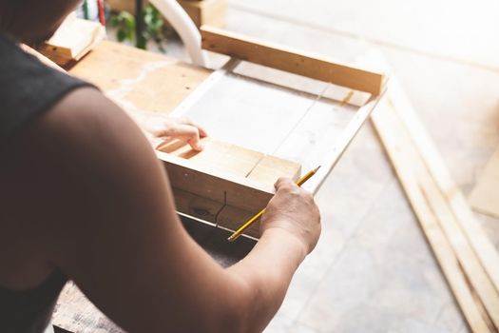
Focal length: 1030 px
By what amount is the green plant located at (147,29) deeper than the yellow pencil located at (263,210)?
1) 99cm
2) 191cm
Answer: 2
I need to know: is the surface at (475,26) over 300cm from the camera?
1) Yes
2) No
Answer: 1
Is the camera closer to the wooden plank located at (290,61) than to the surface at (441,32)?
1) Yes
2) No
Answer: 1
